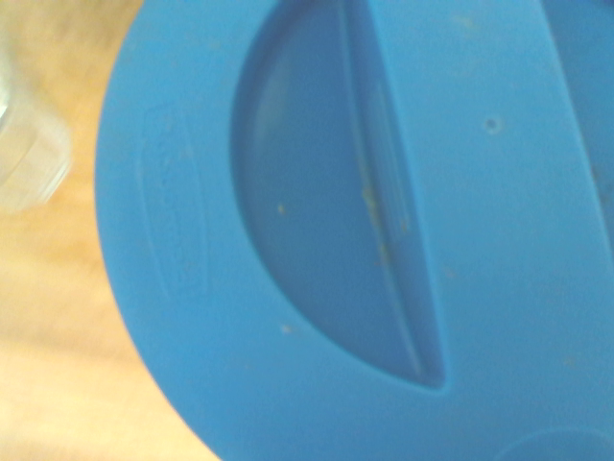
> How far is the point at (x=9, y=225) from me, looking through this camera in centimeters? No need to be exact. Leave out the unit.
39
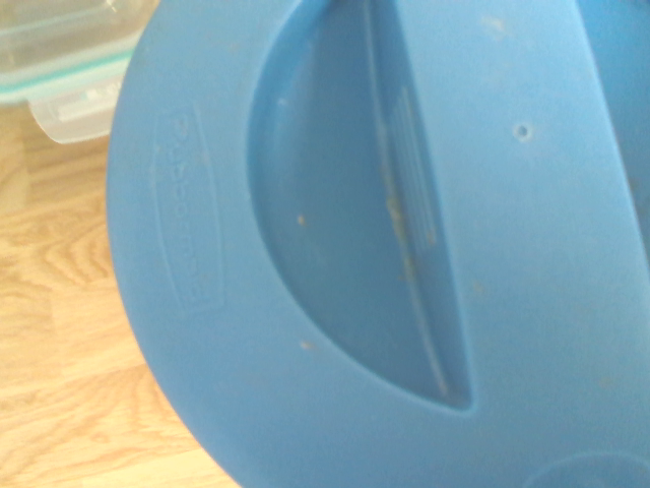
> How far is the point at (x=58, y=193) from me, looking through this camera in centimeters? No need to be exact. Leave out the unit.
35
